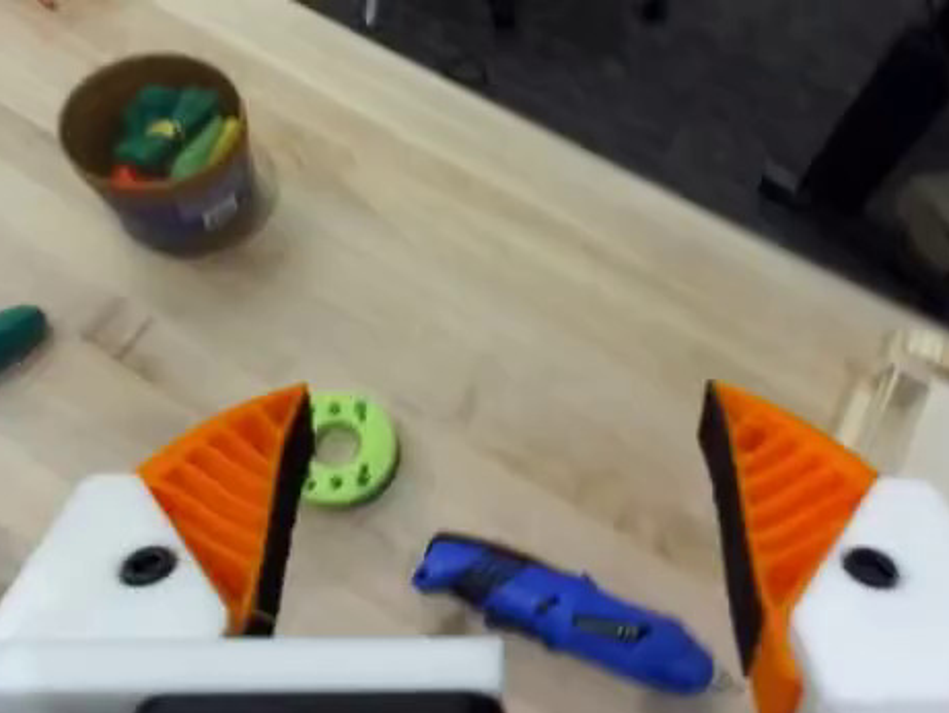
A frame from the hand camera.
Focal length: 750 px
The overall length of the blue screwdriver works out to 7.9 inches.
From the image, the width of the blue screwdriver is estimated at 1.9 inches.
